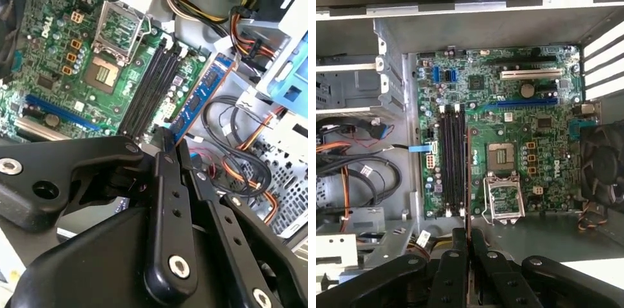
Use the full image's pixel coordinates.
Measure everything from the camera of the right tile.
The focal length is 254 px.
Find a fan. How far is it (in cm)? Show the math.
Position in the image: (605, 167)
Edges: (604, 125), (608, 206)
Size in the image = √((608 - 604)² + (206 - 125)²) = 81 px
Real size ≈ 8.9 cm
Depth = focal length × real size / size in the image = 254 × 8.9 / 81 = 27.9 cm
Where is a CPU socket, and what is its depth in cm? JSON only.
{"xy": [502, 161], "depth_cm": 37.6}
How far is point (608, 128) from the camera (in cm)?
26.8
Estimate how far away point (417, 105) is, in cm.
37.4
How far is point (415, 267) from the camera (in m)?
0.10
